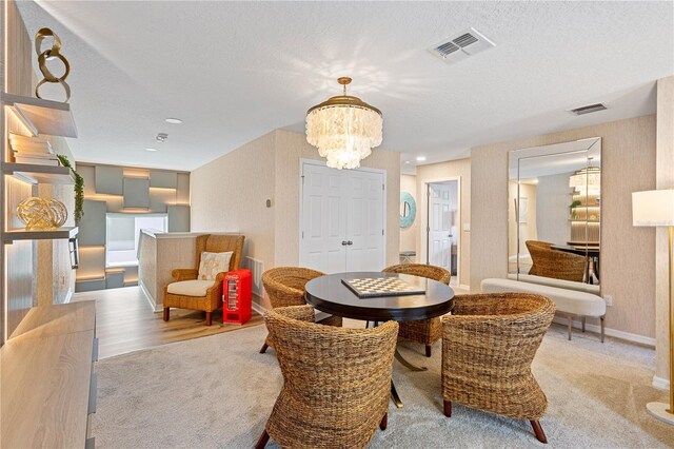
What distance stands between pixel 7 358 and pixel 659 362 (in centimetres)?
403

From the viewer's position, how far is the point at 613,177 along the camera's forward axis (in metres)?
3.69

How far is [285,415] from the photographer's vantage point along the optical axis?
1655mm

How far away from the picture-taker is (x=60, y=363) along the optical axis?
1169 millimetres

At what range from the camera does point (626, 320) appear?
11.8 ft

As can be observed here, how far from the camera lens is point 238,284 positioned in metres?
4.01

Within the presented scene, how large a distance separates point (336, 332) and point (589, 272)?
3801mm

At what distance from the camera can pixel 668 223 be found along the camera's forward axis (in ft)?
7.46

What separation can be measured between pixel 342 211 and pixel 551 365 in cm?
299

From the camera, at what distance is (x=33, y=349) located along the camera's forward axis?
128 centimetres

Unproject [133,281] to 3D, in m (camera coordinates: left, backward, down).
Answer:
(4.43, -7.16, 1.25)

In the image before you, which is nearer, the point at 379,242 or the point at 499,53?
the point at 499,53

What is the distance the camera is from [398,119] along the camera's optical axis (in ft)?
12.1

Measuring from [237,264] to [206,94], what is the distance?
234cm

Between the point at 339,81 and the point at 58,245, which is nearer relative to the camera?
the point at 339,81

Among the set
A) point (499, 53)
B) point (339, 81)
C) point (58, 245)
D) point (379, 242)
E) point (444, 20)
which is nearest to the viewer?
point (444, 20)

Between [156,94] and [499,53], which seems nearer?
[499,53]

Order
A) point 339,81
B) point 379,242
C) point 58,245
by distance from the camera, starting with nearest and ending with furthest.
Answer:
1. point 339,81
2. point 58,245
3. point 379,242

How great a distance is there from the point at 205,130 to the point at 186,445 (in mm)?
3551

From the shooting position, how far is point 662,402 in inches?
91.6

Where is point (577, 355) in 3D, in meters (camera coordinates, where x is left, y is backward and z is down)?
(-2.29, -3.12, 1.25)

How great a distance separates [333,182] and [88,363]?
3773mm

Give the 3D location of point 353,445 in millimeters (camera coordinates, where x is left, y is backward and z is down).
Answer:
(-78, -1581, 1061)
